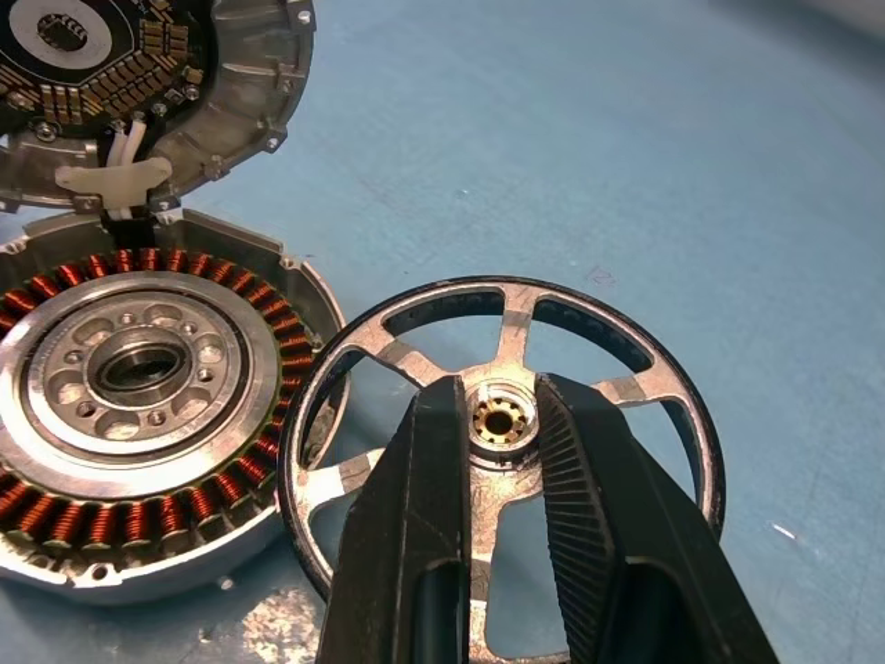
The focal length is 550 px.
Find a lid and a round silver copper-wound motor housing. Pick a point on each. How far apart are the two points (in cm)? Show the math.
Lid: pixel (210, 72), depth ≈ 13.0 cm
Round silver copper-wound motor housing: pixel (155, 363), depth ≈ 14.5 cm
Gap in the image plane ≈ 7.4 cm
Depth gap = 14.5 − 13.0 = 1.5 cm
Distance = √(gap in the image plane² + depth gap²) = √(7.4² + 1.5²) = 7.6 cm
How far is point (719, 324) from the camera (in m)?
0.252
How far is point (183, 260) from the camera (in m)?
0.159
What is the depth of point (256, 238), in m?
0.171
